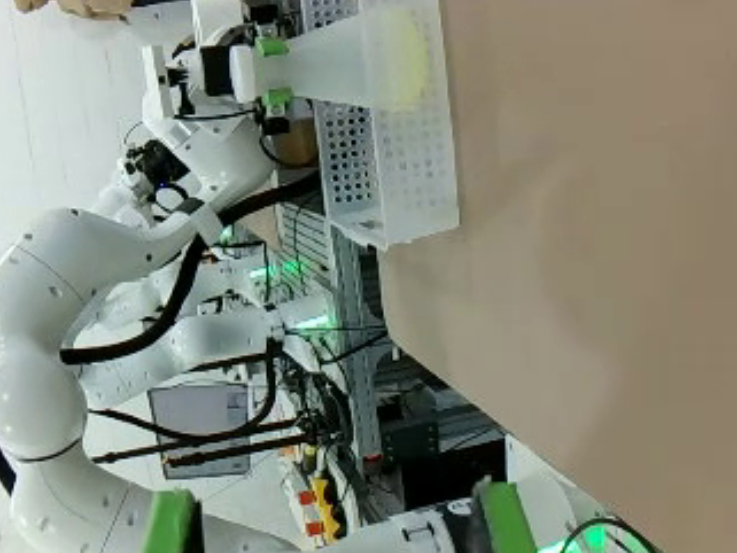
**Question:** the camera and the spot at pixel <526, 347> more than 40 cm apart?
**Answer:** yep

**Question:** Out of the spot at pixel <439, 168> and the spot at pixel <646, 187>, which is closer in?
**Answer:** the spot at pixel <646, 187>

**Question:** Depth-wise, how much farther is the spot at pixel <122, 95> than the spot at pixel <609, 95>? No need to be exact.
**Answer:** around 388 cm

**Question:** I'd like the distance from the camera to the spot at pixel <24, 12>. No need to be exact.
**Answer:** around 404 cm

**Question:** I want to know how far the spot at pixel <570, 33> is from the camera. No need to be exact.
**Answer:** around 51 cm

